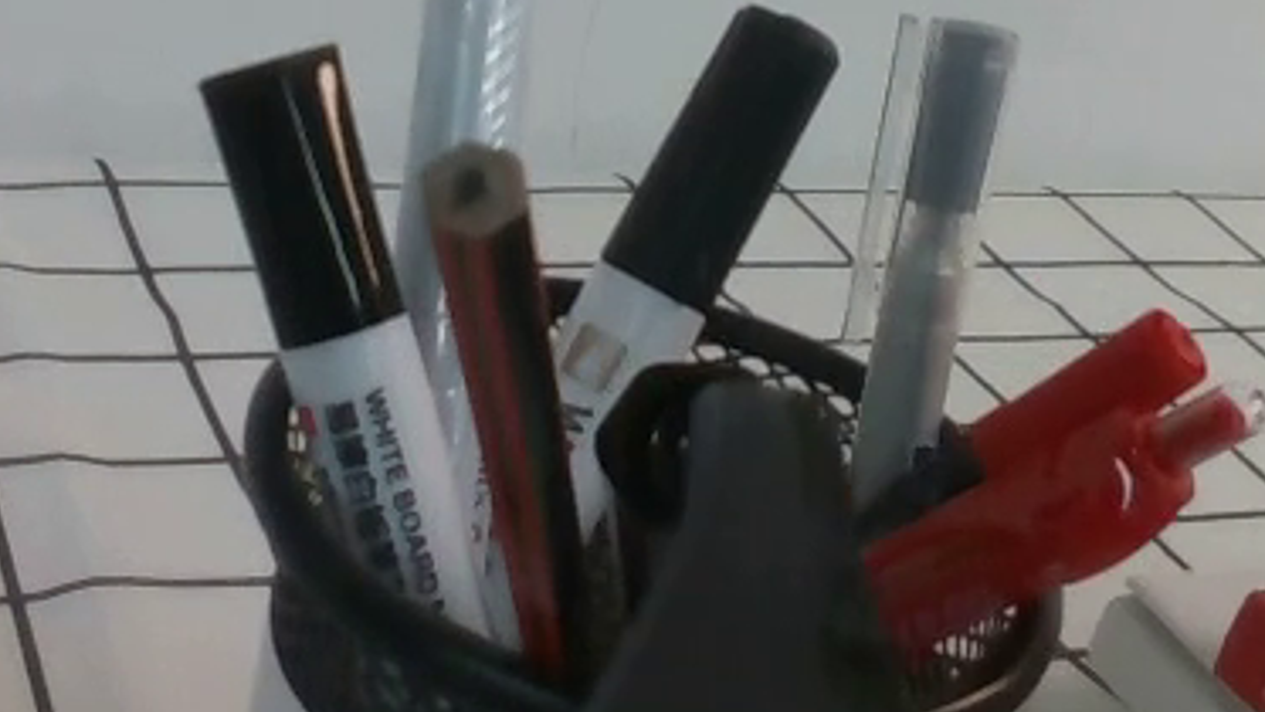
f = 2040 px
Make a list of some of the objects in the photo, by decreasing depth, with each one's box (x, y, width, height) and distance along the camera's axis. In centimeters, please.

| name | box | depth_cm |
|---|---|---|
| whiteboard marker | [556, 7, 282, 529] | 25.6 |
| clear plastic pen | [851, 20, 166, 485] | 24.5 |
| whiteboard marker | [200, 47, 285, 587] | 21.9 |
| red pen | [865, 315, 400, 339] | 21.3 |

